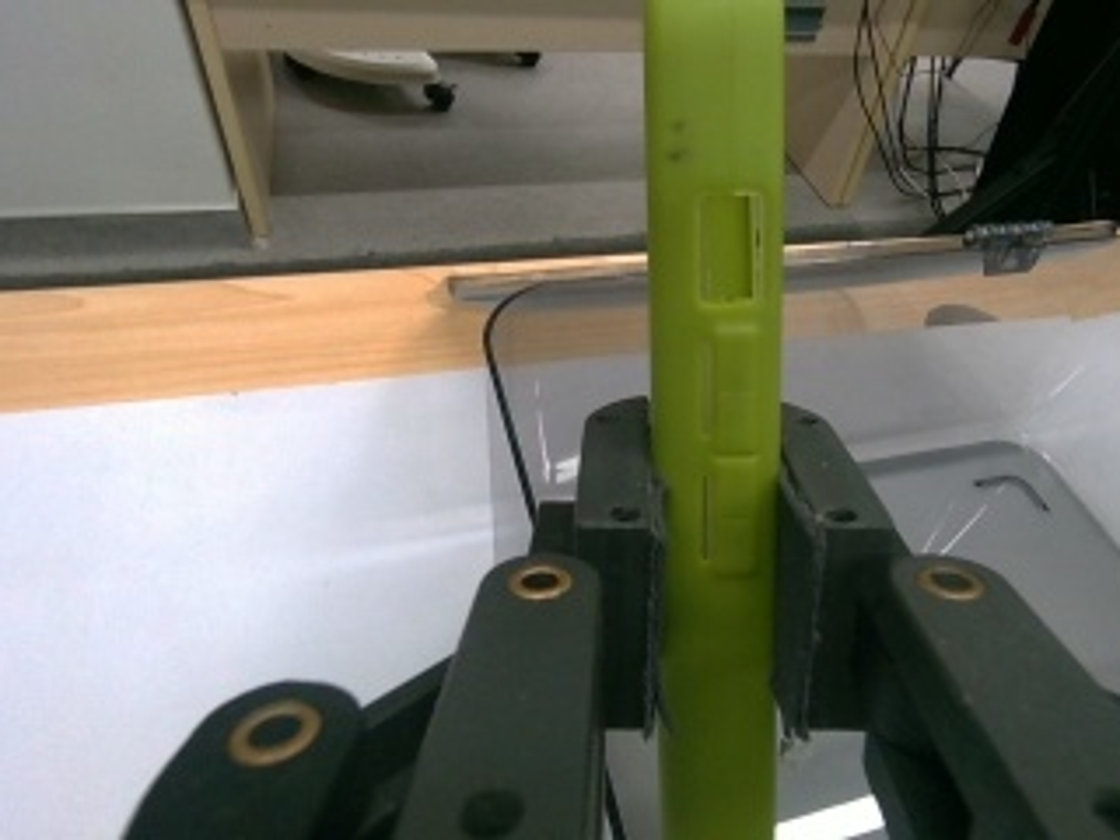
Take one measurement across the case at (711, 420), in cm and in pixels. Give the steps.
Physical size ≈ 1.5 cm
Edge pixels: (652, 420), (778, 420)
Apparent size = 778 − 652 = 126 px
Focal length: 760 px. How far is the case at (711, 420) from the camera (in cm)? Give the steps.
Distance = focal length × physical size / apparent size = 760 × 1.5 / 126 = 9.0 cm
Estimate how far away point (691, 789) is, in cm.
9.6
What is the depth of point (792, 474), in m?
0.090
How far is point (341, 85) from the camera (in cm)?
177.4
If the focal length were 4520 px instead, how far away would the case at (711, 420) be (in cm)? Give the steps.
Distance = focal length × physical size / apparent size = 4520 × 1.5 / 126 = 53.8 cm
